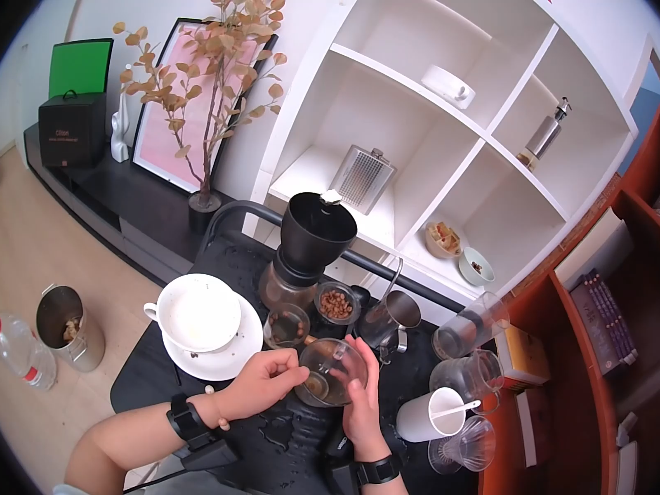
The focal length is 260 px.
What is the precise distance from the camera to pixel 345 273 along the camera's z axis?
1006 millimetres

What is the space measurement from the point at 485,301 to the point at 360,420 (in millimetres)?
593

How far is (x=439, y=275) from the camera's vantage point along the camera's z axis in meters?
0.652

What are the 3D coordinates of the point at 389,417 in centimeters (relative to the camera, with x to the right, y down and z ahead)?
(9.1, 27.0, 32.9)

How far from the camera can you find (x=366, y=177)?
1.985ft

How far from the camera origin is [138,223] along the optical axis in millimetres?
796

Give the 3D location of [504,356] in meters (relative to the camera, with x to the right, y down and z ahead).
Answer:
(0.500, 0.317, 0.557)

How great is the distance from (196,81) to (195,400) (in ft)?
3.593

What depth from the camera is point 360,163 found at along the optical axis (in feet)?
1.937

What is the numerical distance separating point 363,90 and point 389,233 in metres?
0.495

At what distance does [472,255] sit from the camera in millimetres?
712

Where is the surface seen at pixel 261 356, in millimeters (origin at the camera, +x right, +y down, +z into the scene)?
(-75, 116, 248)

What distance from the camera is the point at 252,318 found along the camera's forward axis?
13.93 inches

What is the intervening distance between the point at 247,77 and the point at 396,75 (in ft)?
1.496

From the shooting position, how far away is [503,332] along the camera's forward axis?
0.577 meters

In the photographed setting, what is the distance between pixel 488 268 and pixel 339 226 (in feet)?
2.018

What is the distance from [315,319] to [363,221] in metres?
0.329

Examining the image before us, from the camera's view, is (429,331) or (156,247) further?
(156,247)

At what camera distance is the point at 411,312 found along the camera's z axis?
1.301ft
